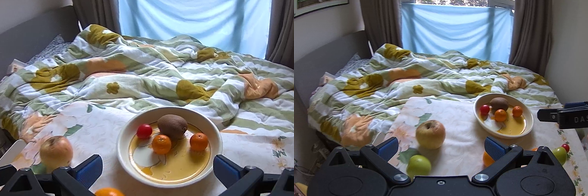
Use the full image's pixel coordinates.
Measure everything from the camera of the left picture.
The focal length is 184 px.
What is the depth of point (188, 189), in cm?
28.5
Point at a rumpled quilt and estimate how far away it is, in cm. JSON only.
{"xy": [154, 73], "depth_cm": 90.3}
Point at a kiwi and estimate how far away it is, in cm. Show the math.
Pixel: (172, 126)
Edges: (159, 117), (183, 134)
Size in pixels = sqrt((183 - 159)^2 + (134 - 117)^2) = 29 px
True size: about 5.9 cm
Depth = focal length * true size / size in pixels = 184 * 5.9 / 29 = 37.4 cm
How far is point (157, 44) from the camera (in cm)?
119.2
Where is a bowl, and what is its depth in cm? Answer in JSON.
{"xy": [215, 134], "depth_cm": 33.5}
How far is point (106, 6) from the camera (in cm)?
129.6
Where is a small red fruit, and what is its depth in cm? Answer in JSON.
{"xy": [144, 131], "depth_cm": 36.0}
